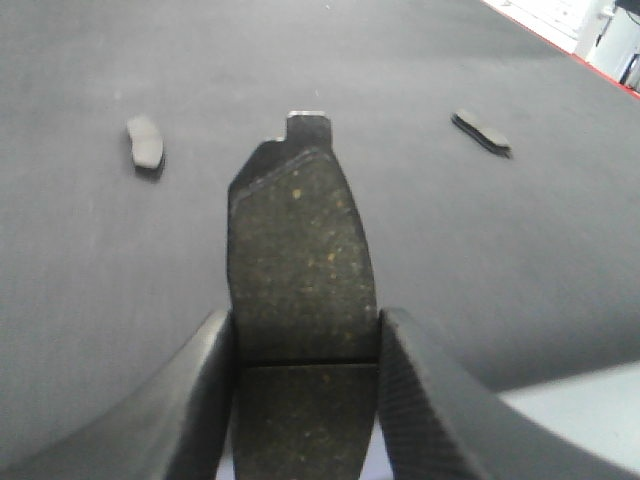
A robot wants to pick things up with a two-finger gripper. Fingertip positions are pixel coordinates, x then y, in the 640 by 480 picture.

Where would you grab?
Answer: [[122, 150], [172, 147]]

